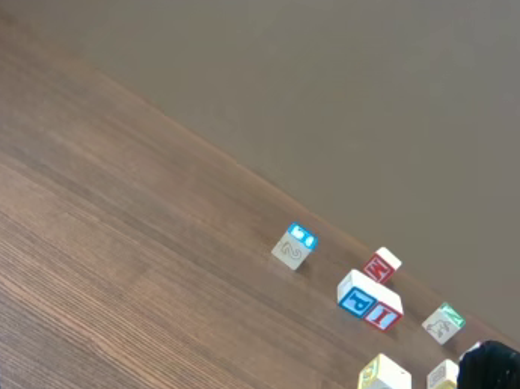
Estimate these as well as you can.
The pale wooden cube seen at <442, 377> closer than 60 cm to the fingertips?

Yep.

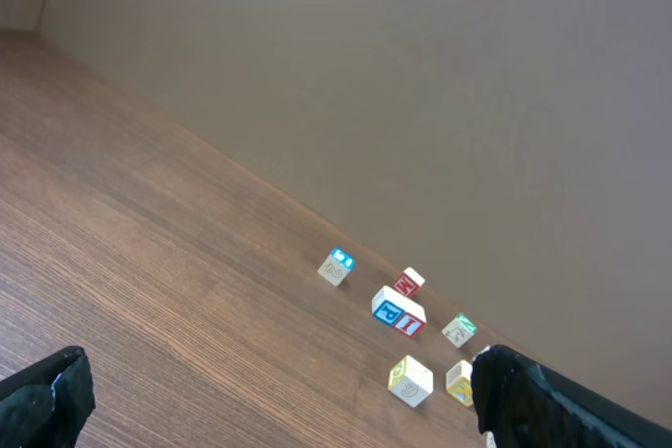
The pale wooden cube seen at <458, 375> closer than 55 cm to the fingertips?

Yep.

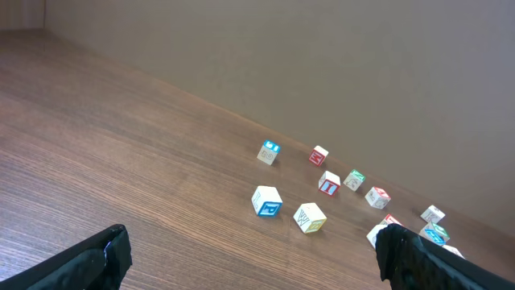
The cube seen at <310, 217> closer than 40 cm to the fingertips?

Yep.

